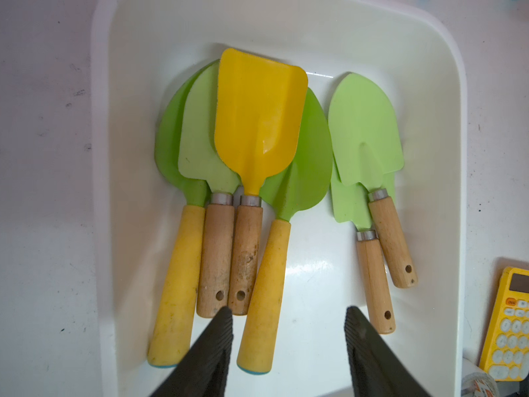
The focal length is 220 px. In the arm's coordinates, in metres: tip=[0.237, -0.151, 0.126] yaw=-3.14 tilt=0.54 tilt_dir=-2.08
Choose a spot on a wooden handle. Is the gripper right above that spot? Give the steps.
Wooden handle: pixel (246, 255)
Going straight down, the gripper lands at: (257, 263)
Gap right in the picture ≈ -0.008 m
Gap up in the picture ≈ 0.006 m
Picture right, in the arm's axes = (cos(yaw), sin(yaw)) = (cos(-3.14), sin(-3.14)) = (-1.000, -0.002)
Picture up, in the arm's axes = (-sin(yaw), cos(yaw)) = (0.002, -1.000)
Move = gap right * picture right + gap up * picture up = -0.008 * (-1.000, -0.002) + 0.006 * (0.002, -1.000) = (0.008, -0.006) m
Goal = tip + move = (0.237, -0.151) + (0.008, -0.006) = (0.245, -0.157) m
Length of the move = sqrt(0.008^2 + (-0.006)^2) = 0.010 m
Lined up (within 0.02 m)? 0.010 < 0.02, so yes
